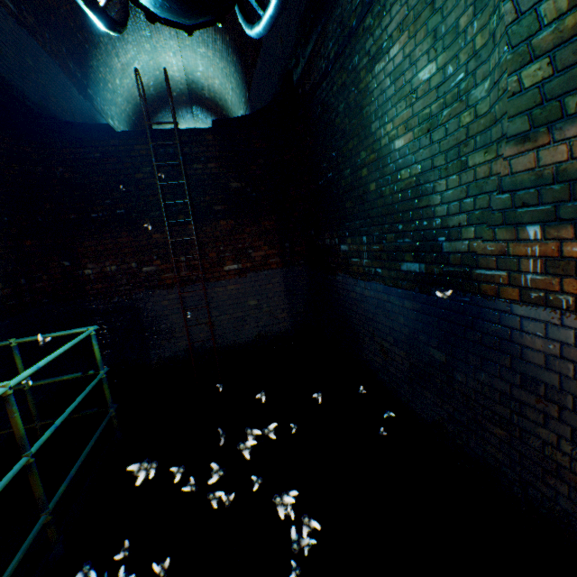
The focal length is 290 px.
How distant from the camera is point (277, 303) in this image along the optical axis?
19.2 ft

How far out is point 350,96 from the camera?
10.7 feet

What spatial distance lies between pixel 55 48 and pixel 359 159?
7.89 m

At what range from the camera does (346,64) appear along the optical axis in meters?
3.24

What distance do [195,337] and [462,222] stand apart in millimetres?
4882

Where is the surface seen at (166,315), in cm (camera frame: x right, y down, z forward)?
(-229, 51, 540)

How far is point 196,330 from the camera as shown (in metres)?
5.57

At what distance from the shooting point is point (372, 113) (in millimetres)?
2906

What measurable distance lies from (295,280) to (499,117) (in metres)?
4.40

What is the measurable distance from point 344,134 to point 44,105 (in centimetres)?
621

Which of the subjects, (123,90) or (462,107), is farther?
(123,90)

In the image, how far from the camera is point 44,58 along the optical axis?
19.7ft

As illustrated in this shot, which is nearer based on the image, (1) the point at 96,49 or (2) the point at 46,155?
(2) the point at 46,155

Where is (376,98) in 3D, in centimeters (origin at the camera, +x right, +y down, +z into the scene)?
(86, -185, 281)

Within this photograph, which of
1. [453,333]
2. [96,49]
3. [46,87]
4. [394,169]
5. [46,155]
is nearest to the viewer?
[453,333]

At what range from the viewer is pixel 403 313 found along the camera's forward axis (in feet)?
9.67

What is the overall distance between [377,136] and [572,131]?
1856 millimetres

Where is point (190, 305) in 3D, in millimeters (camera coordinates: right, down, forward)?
(-1857, 317, 5477)

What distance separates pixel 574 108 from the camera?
1.24m

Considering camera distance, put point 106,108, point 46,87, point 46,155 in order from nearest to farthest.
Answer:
1. point 46,155
2. point 46,87
3. point 106,108

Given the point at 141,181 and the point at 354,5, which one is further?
the point at 141,181

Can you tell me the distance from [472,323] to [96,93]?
11.5m

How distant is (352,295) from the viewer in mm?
4043
